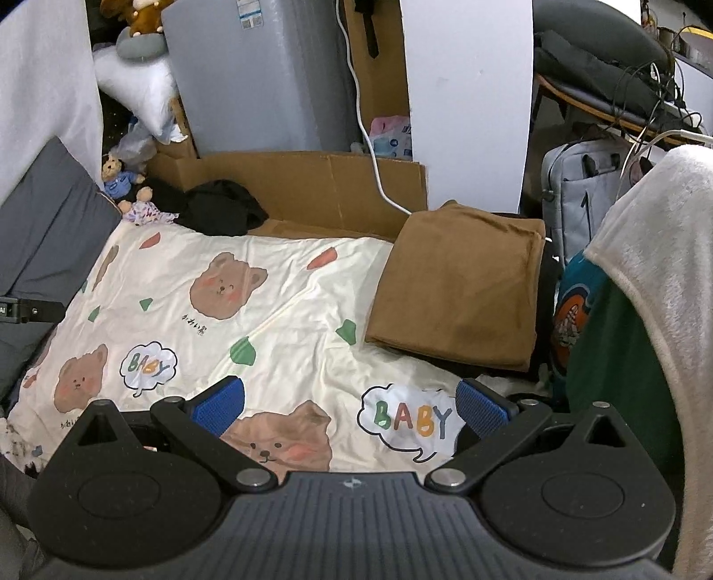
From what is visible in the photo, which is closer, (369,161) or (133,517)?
(133,517)

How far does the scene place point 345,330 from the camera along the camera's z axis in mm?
620

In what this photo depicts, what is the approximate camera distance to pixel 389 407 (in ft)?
1.67

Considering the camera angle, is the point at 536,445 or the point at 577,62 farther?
the point at 577,62

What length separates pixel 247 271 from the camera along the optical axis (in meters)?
0.78

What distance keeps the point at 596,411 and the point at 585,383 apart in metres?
0.30

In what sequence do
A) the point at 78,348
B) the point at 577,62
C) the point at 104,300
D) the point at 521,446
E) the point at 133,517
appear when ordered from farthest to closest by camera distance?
the point at 104,300
the point at 78,348
the point at 577,62
the point at 521,446
the point at 133,517

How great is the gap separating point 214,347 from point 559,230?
30.04 inches

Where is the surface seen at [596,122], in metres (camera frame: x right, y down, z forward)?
(0.553, -0.414, 0.525)

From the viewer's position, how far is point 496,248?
558mm

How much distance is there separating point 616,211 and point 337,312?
52.1 centimetres

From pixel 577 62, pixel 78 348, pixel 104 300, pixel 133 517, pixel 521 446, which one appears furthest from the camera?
pixel 104 300

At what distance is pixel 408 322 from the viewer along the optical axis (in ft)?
1.73

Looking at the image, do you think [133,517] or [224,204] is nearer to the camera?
[133,517]

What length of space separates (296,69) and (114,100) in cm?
79.5

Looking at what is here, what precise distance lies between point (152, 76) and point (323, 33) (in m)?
0.56

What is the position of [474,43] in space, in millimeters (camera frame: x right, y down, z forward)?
(205, -448, 414)

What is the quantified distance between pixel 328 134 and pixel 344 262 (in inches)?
17.07

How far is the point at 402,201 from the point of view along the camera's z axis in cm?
71.7

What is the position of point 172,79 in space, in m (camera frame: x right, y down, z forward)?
(-0.592, -0.719, 0.764)

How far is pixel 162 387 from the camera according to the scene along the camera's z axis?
0.58 meters

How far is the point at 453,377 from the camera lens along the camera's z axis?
517 millimetres

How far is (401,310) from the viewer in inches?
21.36
